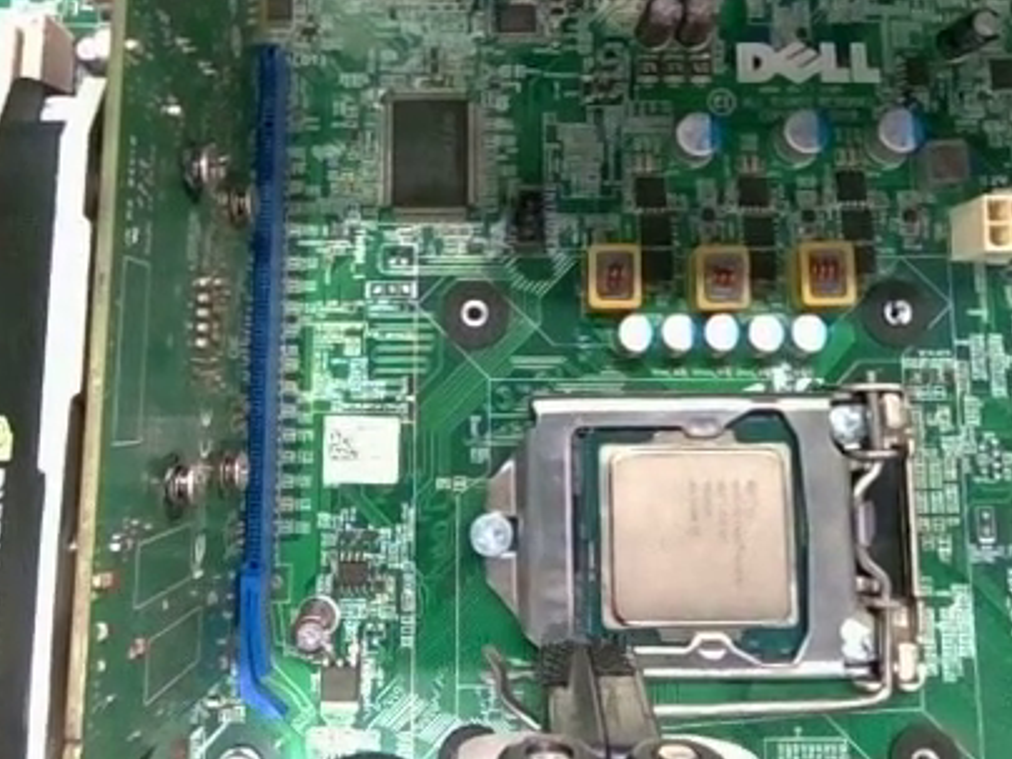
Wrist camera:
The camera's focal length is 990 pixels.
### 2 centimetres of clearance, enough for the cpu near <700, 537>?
no

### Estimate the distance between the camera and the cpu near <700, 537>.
16.4 centimetres

